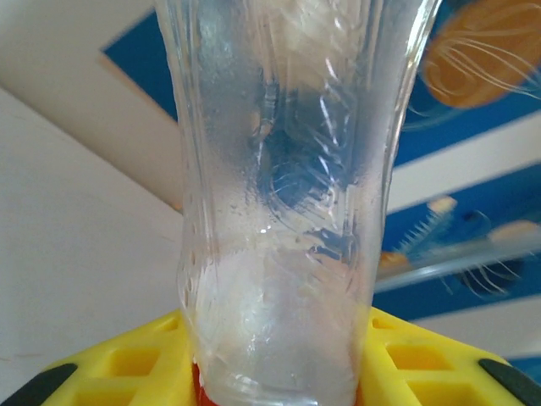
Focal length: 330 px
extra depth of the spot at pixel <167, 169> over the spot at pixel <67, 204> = 0.135 m
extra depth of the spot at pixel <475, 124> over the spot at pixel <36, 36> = 0.125 m
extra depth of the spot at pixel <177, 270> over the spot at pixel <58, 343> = 0.195 m
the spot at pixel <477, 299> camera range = 0.781 m
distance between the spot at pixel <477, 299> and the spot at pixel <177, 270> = 0.692 m
